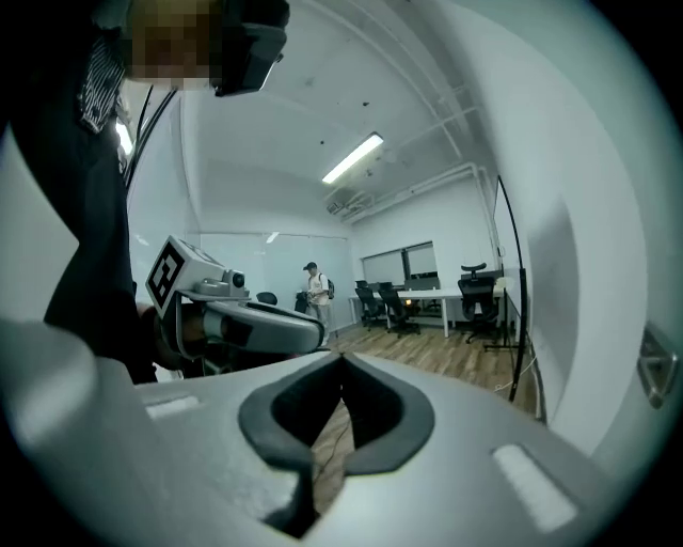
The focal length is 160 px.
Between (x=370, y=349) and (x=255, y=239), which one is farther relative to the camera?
(x=255, y=239)

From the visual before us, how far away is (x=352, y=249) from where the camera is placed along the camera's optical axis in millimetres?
4317

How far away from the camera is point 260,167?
304.3 cm

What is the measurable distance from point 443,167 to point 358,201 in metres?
2.055

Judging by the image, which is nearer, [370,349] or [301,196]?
[370,349]

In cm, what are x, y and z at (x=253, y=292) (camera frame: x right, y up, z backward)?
(-179.6, -34.9, -299.7)

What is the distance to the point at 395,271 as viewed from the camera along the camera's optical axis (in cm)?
349.2

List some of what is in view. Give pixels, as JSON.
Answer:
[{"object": "person", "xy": [316, 291]}]

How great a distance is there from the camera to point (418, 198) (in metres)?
2.797

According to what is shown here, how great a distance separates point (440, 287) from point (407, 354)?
5.024 feet

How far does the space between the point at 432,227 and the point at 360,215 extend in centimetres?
177.4

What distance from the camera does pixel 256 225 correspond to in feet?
10.303

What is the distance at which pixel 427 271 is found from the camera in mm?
2966

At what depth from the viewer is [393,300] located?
9.135 feet

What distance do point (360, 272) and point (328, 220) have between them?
1.689 meters

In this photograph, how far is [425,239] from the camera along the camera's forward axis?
9.475 ft

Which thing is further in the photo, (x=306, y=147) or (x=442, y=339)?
(x=306, y=147)

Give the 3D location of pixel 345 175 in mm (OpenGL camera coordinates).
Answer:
(52, 2286, -3392)
